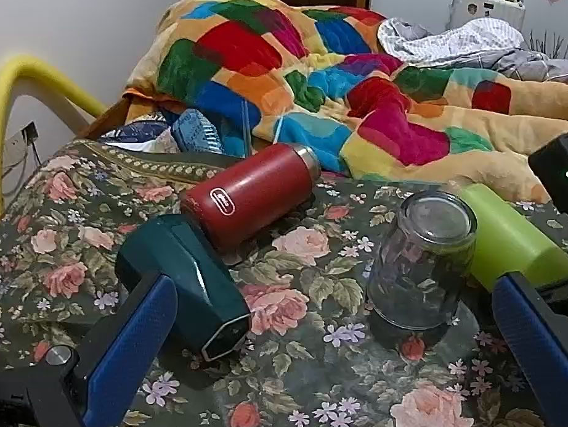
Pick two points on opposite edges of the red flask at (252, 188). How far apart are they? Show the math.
Real size ≈ 6.0 cm
Opposite edges: (235, 163), (274, 222)
Apparent size = √((274 - 235)² + (222 - 163)²) = 71 px
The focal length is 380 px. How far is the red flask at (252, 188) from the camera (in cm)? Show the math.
Distance from the camera = focal length × real size / apparent size = 380 × 6.0 / 71 = 32.1 cm
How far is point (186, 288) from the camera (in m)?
0.210
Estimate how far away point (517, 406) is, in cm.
20.2
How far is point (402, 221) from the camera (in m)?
0.236
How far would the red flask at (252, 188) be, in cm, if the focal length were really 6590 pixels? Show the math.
Distance from the camera = focal length × real size / apparent size = 6590 × 6.0 / 71 = 556.9 cm
